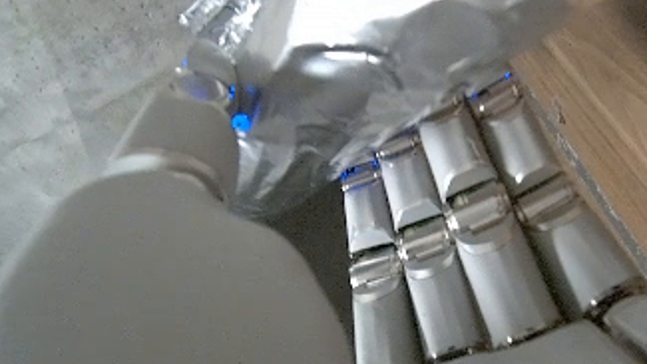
**Does the point at column 622, row 138 appear deeper in the image than the point at column 36, row 38? (Y/N)**
N

**What's nearer the camera in this picture, the point at column 576, row 48 or the point at column 88, row 14?**
the point at column 576, row 48

**Estimate the real-world distance between the point at column 88, row 14 and the point at column 586, row 172.**
approx. 89.2 centimeters

